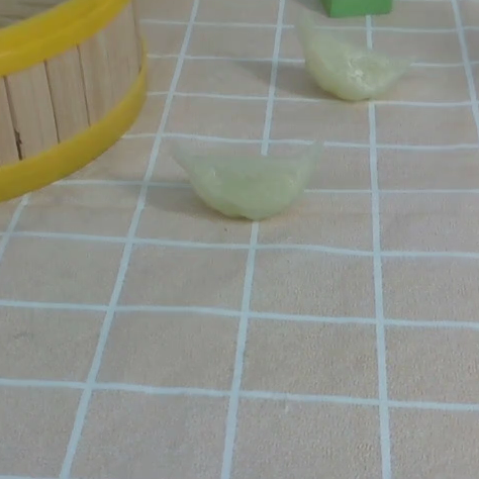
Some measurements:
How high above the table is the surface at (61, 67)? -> 5 cm
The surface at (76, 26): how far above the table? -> 6 cm
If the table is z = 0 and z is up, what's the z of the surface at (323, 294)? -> 0 cm
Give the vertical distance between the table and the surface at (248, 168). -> 2 cm
